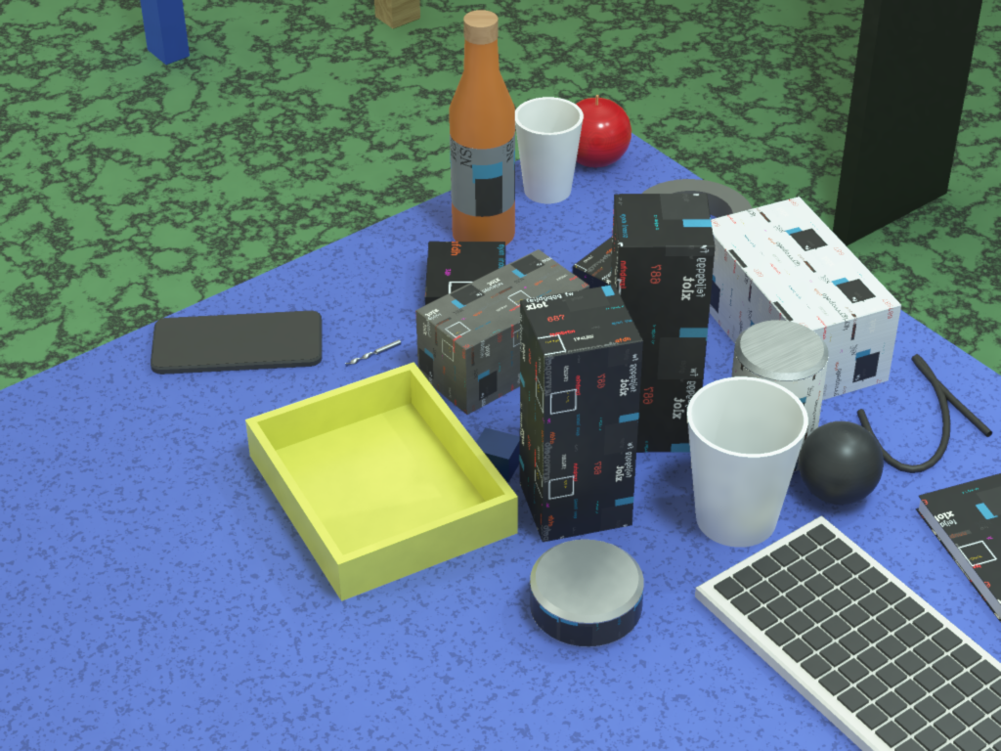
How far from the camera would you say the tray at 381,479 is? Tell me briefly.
Roughly 1.50 m.

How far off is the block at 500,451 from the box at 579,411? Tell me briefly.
Somewhere around 0.14 m.

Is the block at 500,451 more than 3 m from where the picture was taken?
no

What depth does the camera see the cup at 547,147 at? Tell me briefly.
1.75 m, roughly.

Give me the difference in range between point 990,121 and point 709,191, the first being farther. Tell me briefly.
Around 1.63 m, I think.

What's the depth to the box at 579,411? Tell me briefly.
I'd say 1.37 m.

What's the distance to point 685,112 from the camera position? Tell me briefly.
It's roughly 3.43 m from the lens.

